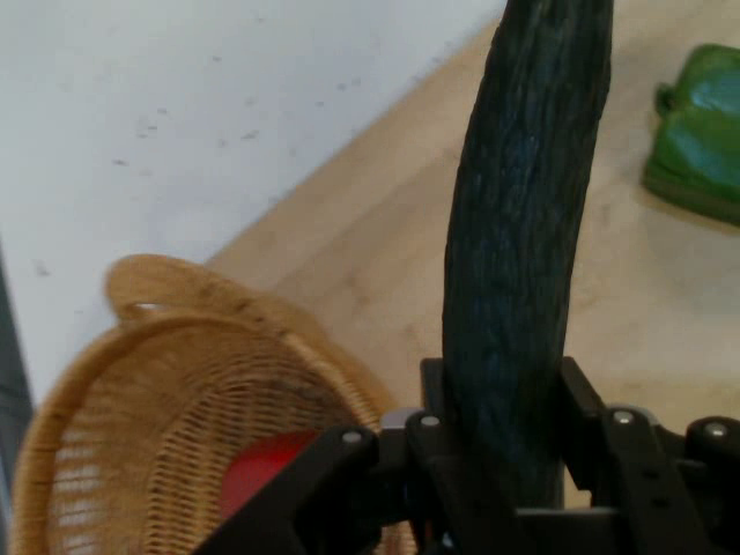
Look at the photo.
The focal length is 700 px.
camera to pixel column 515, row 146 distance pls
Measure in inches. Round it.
6in
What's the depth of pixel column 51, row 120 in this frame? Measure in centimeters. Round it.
57cm
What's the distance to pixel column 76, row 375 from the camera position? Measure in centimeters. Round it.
42cm
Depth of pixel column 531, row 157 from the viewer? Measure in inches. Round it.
6in
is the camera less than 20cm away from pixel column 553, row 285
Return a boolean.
true
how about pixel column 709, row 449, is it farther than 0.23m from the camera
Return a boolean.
false
